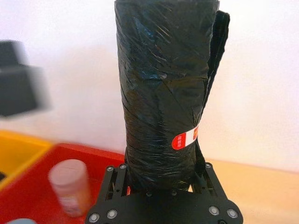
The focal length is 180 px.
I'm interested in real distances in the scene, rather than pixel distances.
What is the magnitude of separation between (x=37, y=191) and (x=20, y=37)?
0.255 metres

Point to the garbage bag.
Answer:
(163, 93)

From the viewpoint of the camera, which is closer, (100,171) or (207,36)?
(207,36)

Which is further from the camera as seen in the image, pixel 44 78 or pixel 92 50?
pixel 44 78

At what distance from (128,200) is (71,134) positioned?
297 mm

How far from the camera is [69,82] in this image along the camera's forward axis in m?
0.303

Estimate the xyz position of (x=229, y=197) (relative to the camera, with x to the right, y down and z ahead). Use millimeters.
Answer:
(136, 146, 311)

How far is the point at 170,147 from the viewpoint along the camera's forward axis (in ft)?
0.330

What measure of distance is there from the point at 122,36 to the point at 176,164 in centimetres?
7.6

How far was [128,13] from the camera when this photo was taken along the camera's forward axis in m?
0.073

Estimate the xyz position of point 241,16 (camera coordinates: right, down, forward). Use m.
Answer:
(0.095, -0.099, 0.188)

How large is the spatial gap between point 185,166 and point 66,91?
271 millimetres

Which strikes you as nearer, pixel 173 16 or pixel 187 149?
pixel 173 16

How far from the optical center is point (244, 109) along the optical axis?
0.241m

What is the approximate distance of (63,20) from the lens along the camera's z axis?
9.85 inches

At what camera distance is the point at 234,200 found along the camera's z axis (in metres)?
0.311

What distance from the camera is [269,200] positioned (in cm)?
29.0

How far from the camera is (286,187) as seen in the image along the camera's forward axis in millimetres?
272
